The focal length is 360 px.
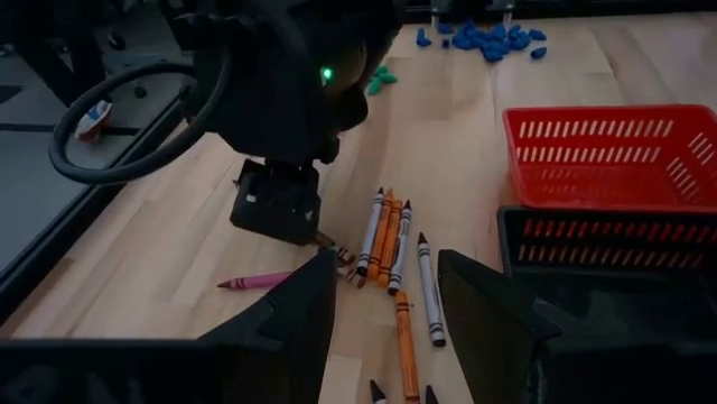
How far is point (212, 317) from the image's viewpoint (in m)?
0.27

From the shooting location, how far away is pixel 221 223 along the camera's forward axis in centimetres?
33.8

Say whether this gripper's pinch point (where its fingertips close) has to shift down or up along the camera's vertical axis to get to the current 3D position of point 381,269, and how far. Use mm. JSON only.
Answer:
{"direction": "down", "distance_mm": 30}

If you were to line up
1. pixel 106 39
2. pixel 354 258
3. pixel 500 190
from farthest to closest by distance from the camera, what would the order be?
pixel 106 39
pixel 500 190
pixel 354 258

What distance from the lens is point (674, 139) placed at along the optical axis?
296 mm

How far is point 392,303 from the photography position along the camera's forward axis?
26.4 centimetres

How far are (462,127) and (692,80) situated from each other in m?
0.27

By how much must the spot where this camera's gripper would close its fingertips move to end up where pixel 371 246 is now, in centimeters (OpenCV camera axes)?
(-0.2, 1.4, 18.2)

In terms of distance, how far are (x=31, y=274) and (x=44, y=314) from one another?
0.04 meters

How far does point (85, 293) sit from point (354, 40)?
301mm

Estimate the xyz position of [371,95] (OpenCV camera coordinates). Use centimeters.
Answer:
(1.3, -13.7, 45.7)

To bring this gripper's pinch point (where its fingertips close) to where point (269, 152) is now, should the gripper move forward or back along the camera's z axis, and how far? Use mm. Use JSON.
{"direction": "forward", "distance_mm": 63}

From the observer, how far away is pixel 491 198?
31.9 cm

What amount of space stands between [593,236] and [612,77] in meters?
0.28

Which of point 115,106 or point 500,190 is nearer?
point 500,190

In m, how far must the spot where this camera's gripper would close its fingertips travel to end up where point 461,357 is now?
0.03

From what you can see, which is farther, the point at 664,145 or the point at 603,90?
the point at 603,90

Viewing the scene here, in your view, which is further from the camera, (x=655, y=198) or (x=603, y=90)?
(x=603, y=90)

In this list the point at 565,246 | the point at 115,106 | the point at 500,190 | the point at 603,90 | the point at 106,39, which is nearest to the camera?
the point at 565,246

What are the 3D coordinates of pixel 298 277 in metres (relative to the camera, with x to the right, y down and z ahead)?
(-0.014, 0.016, 0.082)

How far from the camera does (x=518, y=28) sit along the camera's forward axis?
0.52 m

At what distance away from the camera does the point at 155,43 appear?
113.17 inches

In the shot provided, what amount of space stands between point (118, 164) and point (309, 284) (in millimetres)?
402

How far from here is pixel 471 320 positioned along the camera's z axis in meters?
0.08

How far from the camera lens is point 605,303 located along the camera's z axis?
0.24 m

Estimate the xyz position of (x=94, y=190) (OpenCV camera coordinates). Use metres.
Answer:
(-0.272, -0.015, 0.366)

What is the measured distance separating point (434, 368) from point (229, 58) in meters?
0.21
